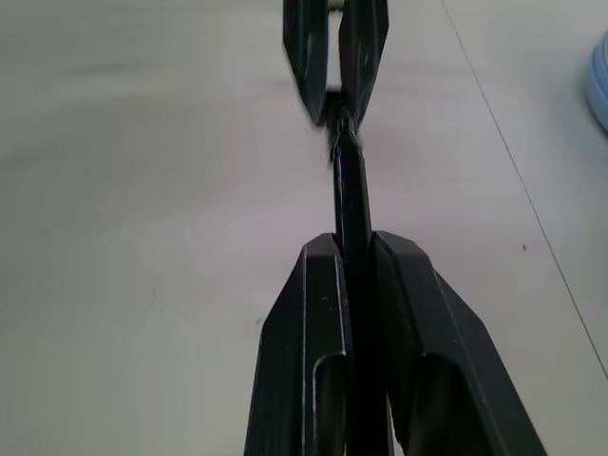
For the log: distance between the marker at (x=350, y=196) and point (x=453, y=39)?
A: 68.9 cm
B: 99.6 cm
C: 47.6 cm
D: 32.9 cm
D
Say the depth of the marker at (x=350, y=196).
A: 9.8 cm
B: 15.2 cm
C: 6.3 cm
A
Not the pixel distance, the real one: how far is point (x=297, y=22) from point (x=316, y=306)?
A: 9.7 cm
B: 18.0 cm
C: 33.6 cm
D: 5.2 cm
A
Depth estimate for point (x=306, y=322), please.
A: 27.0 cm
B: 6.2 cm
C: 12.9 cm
B
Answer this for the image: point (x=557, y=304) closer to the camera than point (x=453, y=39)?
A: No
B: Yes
B
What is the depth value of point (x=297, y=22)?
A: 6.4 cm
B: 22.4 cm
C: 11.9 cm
C
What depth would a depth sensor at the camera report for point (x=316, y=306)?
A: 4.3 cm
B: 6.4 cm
B
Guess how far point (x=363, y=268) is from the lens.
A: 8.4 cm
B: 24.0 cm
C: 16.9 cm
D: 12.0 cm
A
